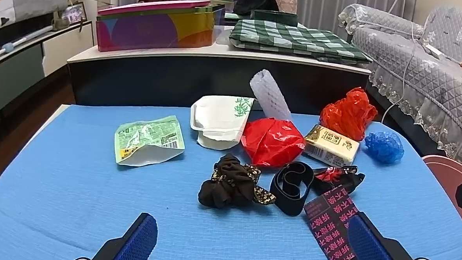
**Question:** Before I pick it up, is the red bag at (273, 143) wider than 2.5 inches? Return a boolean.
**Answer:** true

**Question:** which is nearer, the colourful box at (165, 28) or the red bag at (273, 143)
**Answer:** the red bag

